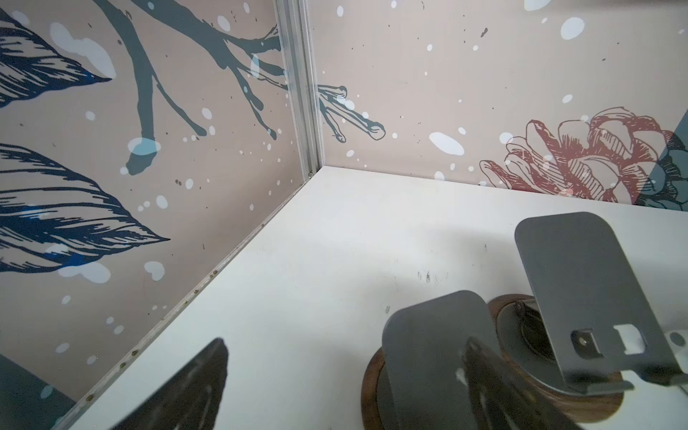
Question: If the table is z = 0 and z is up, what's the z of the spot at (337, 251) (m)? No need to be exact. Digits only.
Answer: 0.00

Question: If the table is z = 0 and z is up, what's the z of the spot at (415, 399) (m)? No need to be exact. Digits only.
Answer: 0.07

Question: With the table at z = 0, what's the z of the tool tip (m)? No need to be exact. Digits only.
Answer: 0.12

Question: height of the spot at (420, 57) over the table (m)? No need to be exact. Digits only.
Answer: 0.17

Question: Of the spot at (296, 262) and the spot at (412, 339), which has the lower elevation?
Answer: spot at (296, 262)

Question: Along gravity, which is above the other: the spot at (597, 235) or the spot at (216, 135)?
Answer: spot at (216, 135)

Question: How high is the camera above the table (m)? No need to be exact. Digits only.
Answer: 0.22

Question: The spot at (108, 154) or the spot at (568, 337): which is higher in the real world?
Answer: spot at (108, 154)

